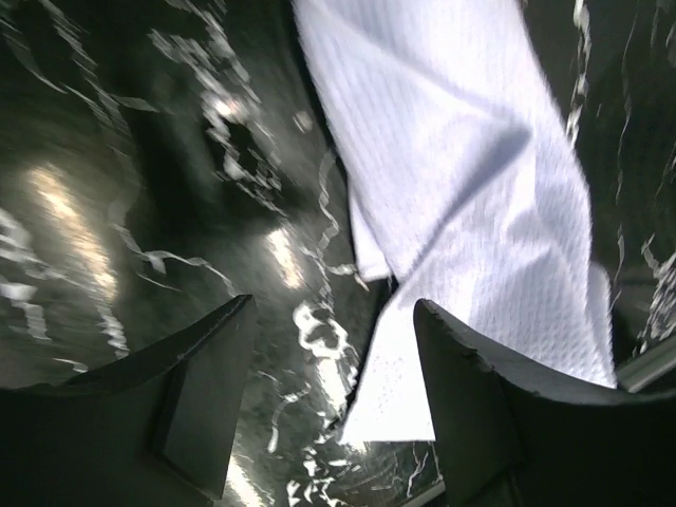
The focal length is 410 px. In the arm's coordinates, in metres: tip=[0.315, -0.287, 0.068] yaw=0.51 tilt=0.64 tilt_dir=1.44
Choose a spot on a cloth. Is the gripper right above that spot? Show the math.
Cloth: at (470, 201)
Spot straight below the gripper: (286, 256)
Error right in the picture ≈ 0.088 m
Error up in the picture ≈ 0.025 m
Picture right, in the arm's axes = (cos(yaw), sin(yaw)) = (cos(0.51), sin(0.51)) = (0.873, 0.488)
Picture up, in the arm's axes = (-sin(yaw), cos(yaw)) = (-0.488, 0.873)
Move = error right × picture right + error up × picture up = 0.088 × (0.873, 0.488) + 0.025 × (-0.488, 0.873) = (0.065, 0.065) m
Goal = tip + move = (0.315, -0.287) + (0.065, 0.065) = (0.380, -0.222) m
Length of the move = √(0.065² + 0.065²) = 0.092 m
Lined up (within 0.02 m)? 0.092 ≥ 0.02, so no
